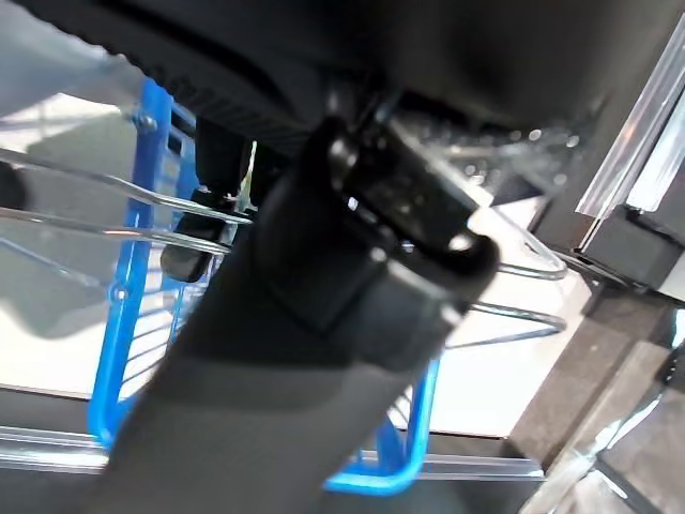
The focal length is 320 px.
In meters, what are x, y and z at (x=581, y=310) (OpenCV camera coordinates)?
(0.641, 0.103, 0.873)

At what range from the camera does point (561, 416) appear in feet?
2.84

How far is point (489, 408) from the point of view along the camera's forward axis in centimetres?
89.7

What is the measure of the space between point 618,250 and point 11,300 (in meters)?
1.03

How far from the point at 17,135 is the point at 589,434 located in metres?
1.29

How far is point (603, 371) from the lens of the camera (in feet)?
2.67

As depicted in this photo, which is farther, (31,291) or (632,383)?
(632,383)

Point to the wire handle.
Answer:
[142,194]

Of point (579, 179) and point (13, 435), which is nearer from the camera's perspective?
point (13, 435)

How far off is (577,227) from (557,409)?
21.99 inches

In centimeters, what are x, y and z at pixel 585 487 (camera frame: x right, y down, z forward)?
(68.1, 61.3, 89.9)

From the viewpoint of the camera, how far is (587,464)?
88.7 cm

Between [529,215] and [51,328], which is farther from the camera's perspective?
[529,215]

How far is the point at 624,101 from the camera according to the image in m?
0.58

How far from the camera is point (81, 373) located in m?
0.53

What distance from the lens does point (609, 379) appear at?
2.606 feet

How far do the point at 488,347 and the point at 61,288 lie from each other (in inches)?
34.41

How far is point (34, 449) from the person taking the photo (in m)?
0.43
